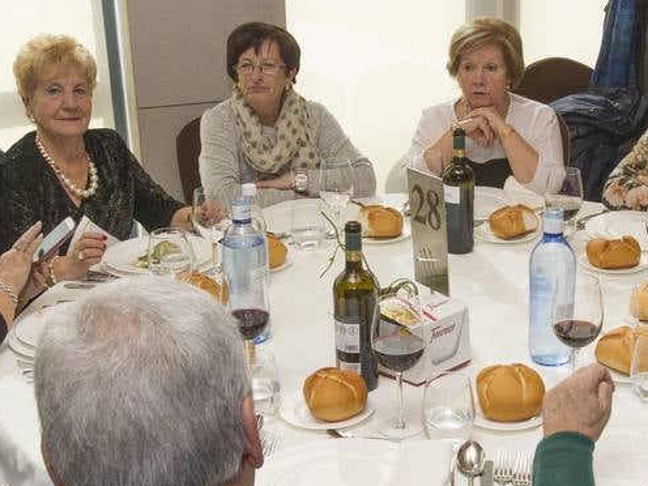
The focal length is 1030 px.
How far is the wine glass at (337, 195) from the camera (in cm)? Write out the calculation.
Opposite edges: (325, 162), (341, 229)
Physical span ≈ 19.6 cm
Span in pixels = √((341 - 325)² + (229 - 162)²) = 69 px
Depth = focal length × physical span / span in pixels = 1030 × 19.6 / 69 = 292.6 cm
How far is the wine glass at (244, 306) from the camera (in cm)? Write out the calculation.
Opposite edges: (246, 269), (251, 344)
Physical span ≈ 16.4 cm
Span in pixels = √((251 - 246)² + (344 - 269)²) = 75 px
Depth = focal length × physical span / span in pixels = 1030 × 16.4 / 75 = 225.2 cm
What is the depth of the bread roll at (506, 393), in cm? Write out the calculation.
Opposite edges: (475, 390), (545, 390)
Physical span ≈ 12.1 cm
Span in pixels = 545 - 475 = 70 px
Depth = focal length × physical span / span in pixels = 1030 × 12.1 / 70 = 178.0 cm
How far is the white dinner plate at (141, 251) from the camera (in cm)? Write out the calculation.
Opposite edges: (103, 256), (214, 251)
Physical span ≈ 27.6 cm
Span in pixels = √((214 - 103)² + (256 - 251)²) = 111 px
Depth = focal length × physical span / span in pixels = 1030 × 27.6 / 111 = 256.1 cm
